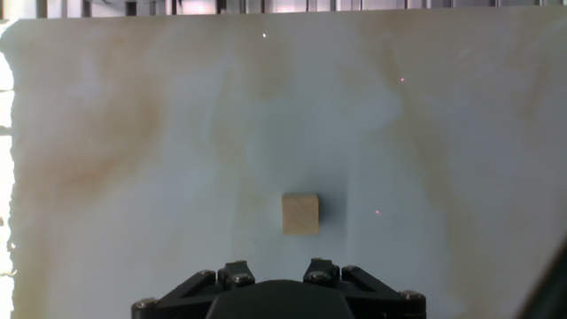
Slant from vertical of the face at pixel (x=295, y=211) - 88°
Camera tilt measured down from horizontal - 88°
